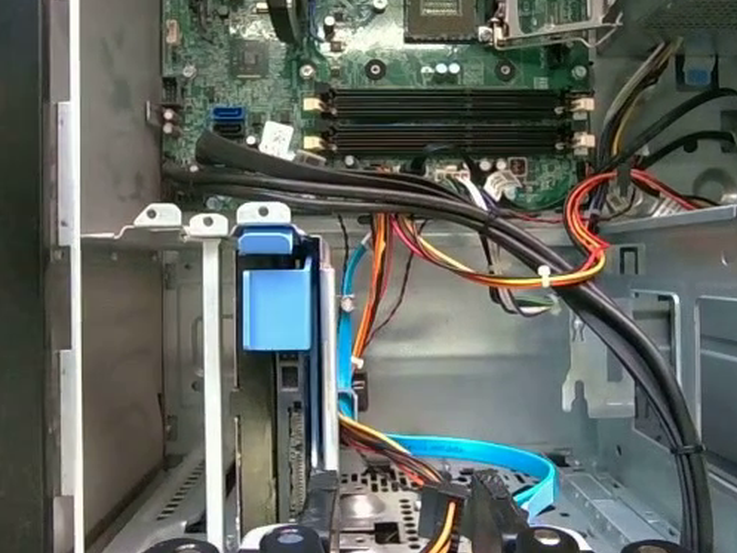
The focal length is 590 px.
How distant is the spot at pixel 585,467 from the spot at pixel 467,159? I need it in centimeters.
The 3D distance between the spot at pixel 467,159 and the spot at pixel 585,467 comes to 19.3 centimeters.
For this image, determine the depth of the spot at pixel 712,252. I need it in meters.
The distance between the lens and the spot at pixel 712,252 is 0.227 meters.
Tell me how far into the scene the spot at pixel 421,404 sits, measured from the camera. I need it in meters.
The depth of the spot at pixel 421,404 is 0.354 meters.
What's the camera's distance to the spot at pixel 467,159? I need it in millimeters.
The range from the camera to the spot at pixel 467,159 is 322 millimeters.
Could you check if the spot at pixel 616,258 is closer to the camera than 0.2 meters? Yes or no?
No.
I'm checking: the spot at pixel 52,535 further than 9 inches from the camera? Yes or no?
No.
